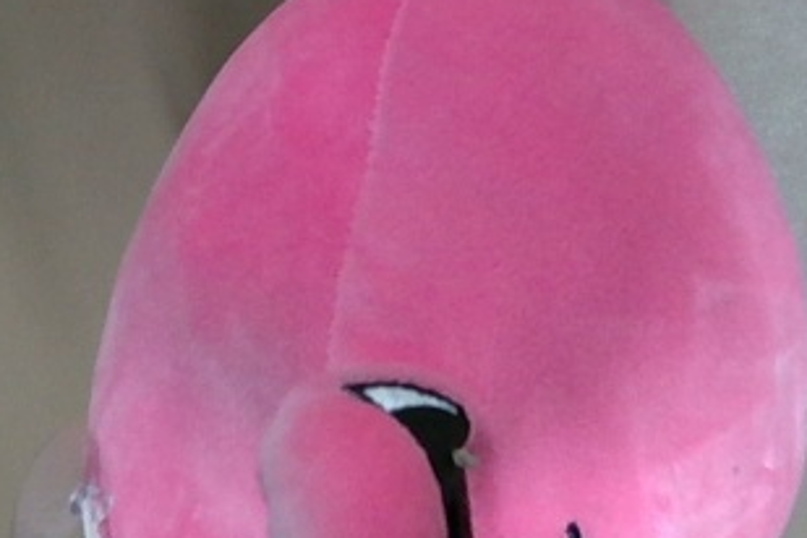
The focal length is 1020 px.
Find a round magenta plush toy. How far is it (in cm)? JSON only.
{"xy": [471, 181], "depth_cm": 17.2}
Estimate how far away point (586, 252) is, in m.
0.173
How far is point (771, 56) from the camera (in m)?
0.300
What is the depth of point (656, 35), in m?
0.213
